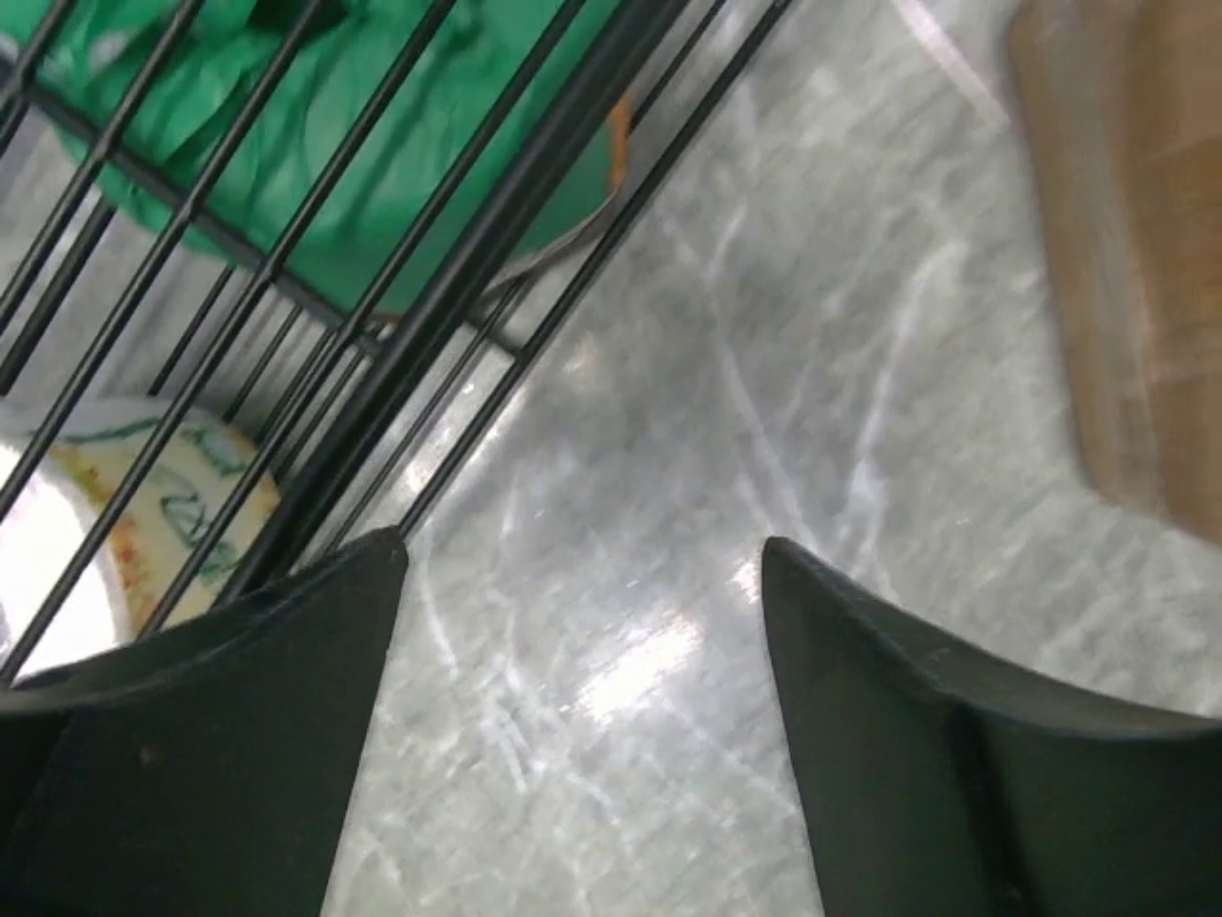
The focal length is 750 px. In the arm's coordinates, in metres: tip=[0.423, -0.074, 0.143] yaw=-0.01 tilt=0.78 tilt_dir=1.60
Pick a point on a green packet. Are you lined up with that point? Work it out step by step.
Green packet: pixel (107, 37)
Where the gripper would land if lowered vertically: (609, 476)
Gap right in the picture ≈ -0.083 m
Gap up in the picture ≈ 0.094 m
Picture right, in the arm's axes = (cos(yaw), sin(yaw)) = (cos(-0.01), sin(-0.01)) = (1.000, -0.010)
Picture up, in the arm's axes = (-sin(yaw), cos(yaw)) = (0.010, 1.000)
Move = gap right * picture right + gap up * picture up = -0.083 * (1.000, -0.010) + 0.094 * (0.010, 1.000) = (-0.082, 0.095) m
New position = tip + move = (0.423, -0.074) + (-0.082, 0.095) = (0.341, 0.021) m
Length of the move = sqrt((-0.082)^2 + 0.095^2) = 0.125 m
Lined up (within 0.02 m)? 0.125 >= 0.02, so no
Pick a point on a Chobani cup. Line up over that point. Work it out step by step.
Chobani cup: pixel (184, 491)
Where the gripper would land if lowered vertically: (609, 476)
Gap right in the picture ≈ -0.117 m
Gap up in the picture ≈ 0.003 m
Picture right, in the arm's axes = (cos(yaw), sin(yaw)) = (cos(-0.01), sin(-0.01)) = (1.000, -0.010)
Picture up, in the arm's axes = (-sin(yaw), cos(yaw)) = (0.010, 1.000)
Move = gap right * picture right + gap up * picture up = -0.117 * (1.000, -0.010) + 0.003 * (0.010, 1.000) = (-0.117, 0.004) m
New position = tip + move = (0.423, -0.074) + (-0.117, 0.004) = (0.306, -0.070) m
Length of the move = sqrt((-0.117)^2 + 0.004^2) = 0.117 m
Lined up already (within 0.02 m)? 0.117 >= 0.02, so no
